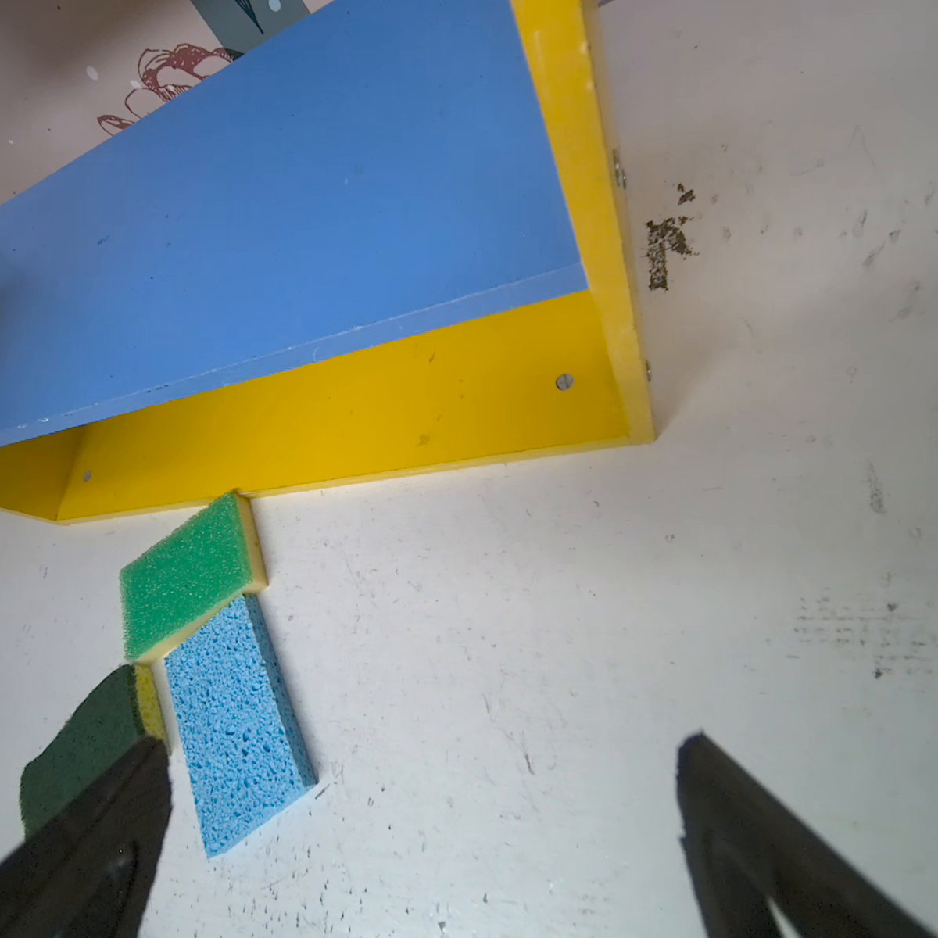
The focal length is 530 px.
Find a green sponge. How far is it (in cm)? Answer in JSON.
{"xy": [204, 564], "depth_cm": 36.4}
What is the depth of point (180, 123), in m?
0.312
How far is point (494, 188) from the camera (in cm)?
18.5
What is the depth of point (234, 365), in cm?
22.1
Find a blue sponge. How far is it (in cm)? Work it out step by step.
Position in the image: (251, 773)
Edge pixels: (199, 629), (263, 821)
Apparent span = sqrt((263 - 199)^2 + (821 - 629)^2) = 202 px
Actual span ≈ 11.8 cm
Distance from the camera = focal length * actual span / apparent span = 530 * 11.8 / 202 = 31.0 cm
